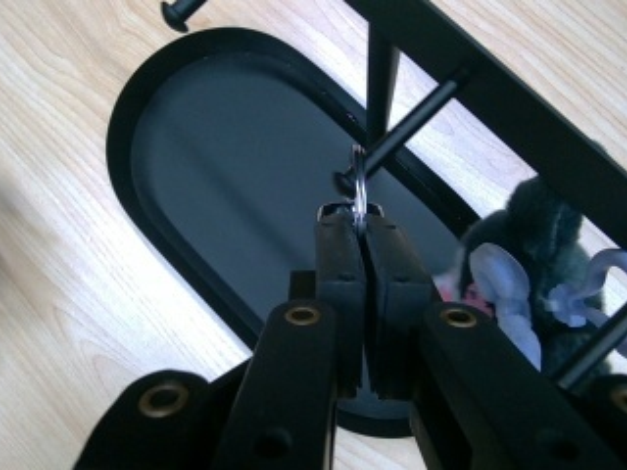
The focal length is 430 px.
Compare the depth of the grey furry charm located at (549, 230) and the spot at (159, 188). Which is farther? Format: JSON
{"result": "spot at (159, 188)"}

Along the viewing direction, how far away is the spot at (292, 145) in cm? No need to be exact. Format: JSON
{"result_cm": 29}

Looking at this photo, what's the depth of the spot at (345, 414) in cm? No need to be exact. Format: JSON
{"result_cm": 27}

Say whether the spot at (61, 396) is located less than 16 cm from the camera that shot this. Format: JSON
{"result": false}

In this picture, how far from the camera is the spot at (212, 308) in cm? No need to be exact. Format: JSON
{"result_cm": 29}

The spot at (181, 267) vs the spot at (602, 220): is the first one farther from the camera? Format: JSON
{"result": true}

